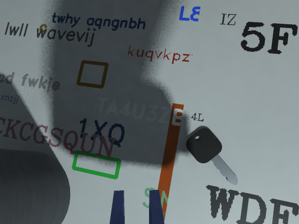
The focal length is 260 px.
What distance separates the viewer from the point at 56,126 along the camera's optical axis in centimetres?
21.7

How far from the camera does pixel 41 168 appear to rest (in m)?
0.180

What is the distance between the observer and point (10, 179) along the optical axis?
14.4 centimetres

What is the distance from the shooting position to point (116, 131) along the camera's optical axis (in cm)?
20.7

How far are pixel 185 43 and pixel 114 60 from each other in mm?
59

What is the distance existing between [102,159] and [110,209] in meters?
0.037

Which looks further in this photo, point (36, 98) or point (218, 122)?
point (36, 98)

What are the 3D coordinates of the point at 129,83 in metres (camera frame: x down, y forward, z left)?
(-0.023, 0.212, 0.016)

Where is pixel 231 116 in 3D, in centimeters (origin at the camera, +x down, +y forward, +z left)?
(0.4, 19.3, -5.9)

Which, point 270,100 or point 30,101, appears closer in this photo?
point 270,100

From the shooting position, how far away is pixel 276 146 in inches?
7.27

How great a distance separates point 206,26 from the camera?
21.0cm

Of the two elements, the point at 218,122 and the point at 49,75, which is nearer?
the point at 218,122

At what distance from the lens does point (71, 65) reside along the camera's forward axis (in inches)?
8.84

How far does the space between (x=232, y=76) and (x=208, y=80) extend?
0.017 meters

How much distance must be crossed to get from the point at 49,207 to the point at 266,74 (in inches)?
7.03

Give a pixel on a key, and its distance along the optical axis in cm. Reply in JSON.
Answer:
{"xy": [209, 152], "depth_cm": 18.8}

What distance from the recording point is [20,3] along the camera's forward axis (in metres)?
0.247
